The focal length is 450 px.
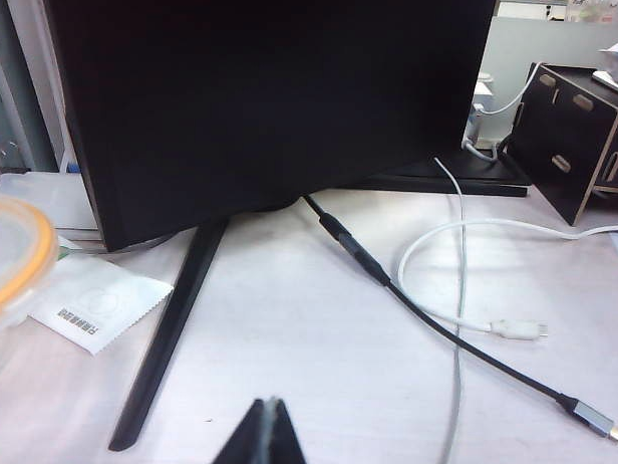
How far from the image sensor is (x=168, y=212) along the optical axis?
31.6 centimetres

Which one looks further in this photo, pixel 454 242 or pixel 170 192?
pixel 454 242

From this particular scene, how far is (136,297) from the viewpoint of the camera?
32.6 cm

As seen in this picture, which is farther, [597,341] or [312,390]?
[597,341]

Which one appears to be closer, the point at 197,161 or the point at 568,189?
the point at 197,161

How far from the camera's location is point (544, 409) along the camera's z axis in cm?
26.9

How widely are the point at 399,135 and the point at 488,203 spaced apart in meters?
0.14

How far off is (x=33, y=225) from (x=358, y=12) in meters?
0.25

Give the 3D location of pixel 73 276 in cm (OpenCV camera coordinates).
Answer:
(-17.2, 3.3, 33.7)

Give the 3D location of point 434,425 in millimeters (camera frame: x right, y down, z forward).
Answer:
(71, 109, 257)

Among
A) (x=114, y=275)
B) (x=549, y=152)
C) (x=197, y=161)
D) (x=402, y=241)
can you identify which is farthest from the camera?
(x=549, y=152)

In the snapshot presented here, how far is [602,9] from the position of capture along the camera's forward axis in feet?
2.57

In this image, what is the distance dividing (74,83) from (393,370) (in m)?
0.25

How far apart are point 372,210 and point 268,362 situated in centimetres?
22.4

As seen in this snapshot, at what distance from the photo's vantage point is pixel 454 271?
383mm

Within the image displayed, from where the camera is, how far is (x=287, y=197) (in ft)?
1.24

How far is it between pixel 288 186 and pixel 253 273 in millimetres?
76

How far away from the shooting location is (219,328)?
312 millimetres

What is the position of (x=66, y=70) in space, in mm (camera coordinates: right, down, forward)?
(-124, -83, 237)

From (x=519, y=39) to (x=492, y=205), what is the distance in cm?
24.1

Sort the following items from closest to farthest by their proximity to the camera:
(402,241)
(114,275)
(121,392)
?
(121,392) → (114,275) → (402,241)

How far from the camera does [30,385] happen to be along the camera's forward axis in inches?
10.49

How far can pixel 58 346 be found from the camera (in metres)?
0.29
